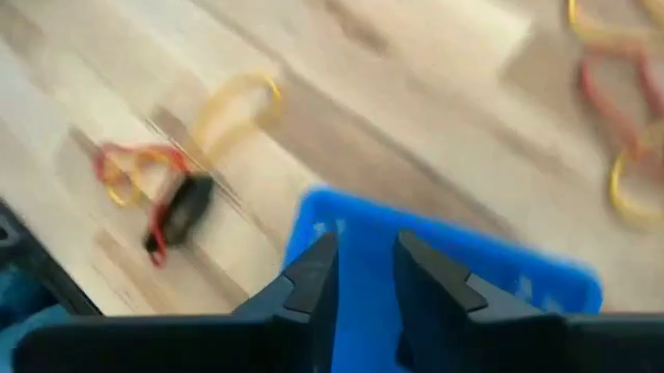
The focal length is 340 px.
L/R offset from the gripper to the blue basket near (550, 281) (centimetres; positive means right) = 7
depth to the blue basket near (550, 281) (centimetres) = 12
Image vertical correction to aim the jaws at the blue basket near (550, 281) = down
